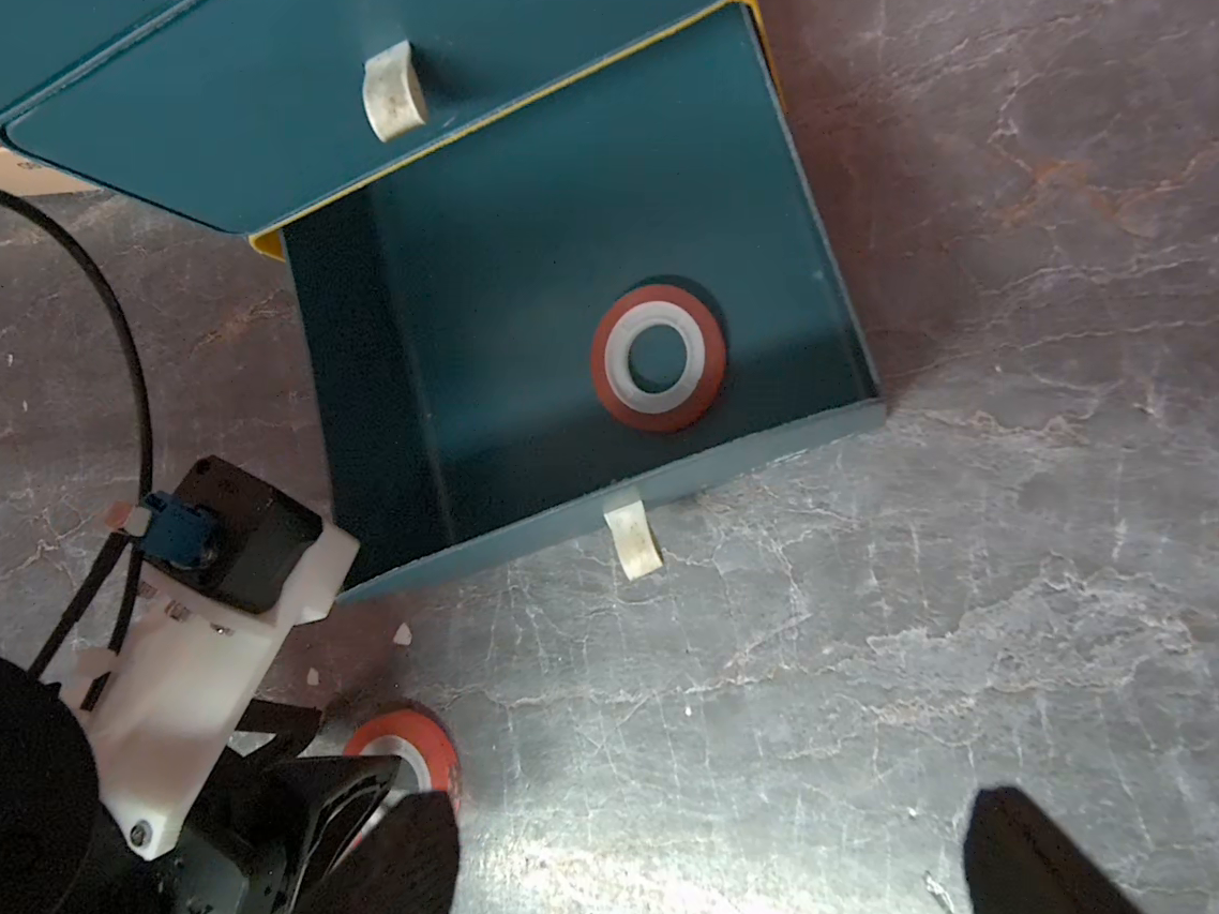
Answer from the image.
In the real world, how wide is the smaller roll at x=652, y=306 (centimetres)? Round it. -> About 5 cm.
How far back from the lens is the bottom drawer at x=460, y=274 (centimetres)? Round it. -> 31 cm, roughly.
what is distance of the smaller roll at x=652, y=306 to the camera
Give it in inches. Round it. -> Around 11 in.
